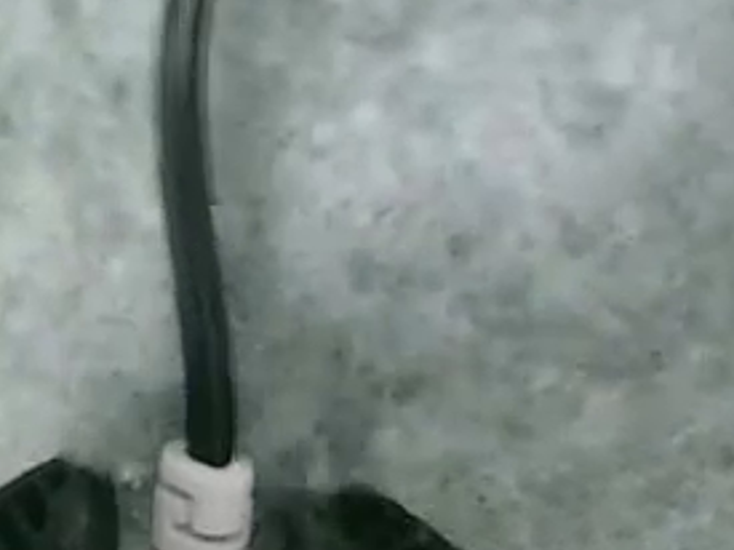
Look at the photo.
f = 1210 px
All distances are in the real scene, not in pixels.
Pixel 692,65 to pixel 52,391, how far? about 7.1 cm
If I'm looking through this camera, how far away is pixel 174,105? about 11.0 cm
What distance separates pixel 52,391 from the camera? about 12.7 cm
